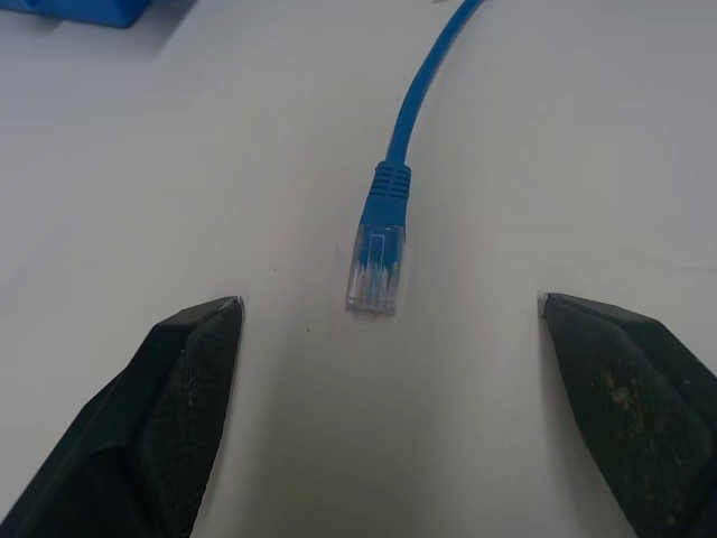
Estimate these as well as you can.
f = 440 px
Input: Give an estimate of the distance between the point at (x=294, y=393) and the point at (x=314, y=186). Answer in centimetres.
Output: 5.6
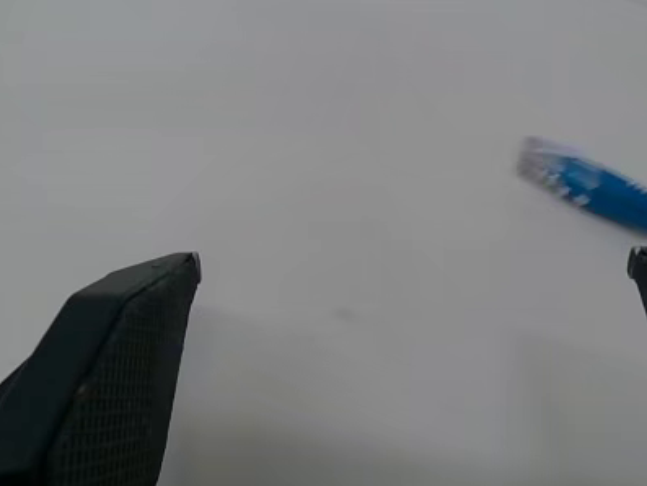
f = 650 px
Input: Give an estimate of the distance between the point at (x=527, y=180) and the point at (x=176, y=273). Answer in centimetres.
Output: 11.6
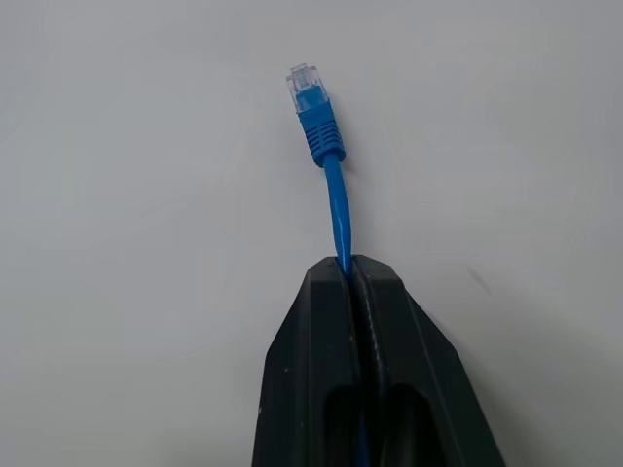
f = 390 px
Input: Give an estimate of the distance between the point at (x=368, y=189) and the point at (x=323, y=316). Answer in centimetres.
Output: 5.8
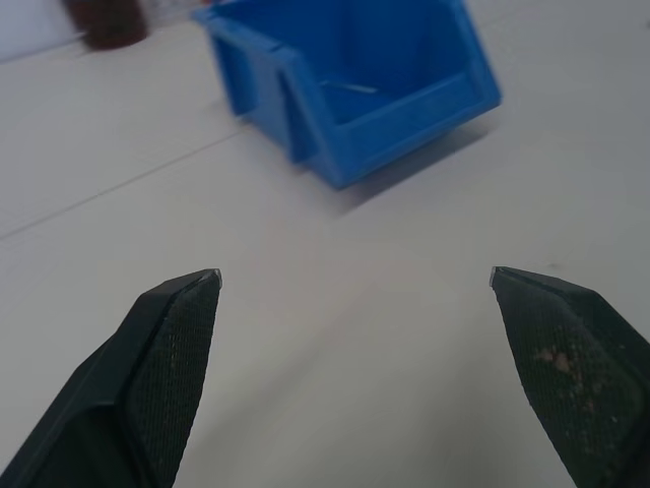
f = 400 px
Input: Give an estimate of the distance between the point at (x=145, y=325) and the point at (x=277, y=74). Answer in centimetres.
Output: 16.8
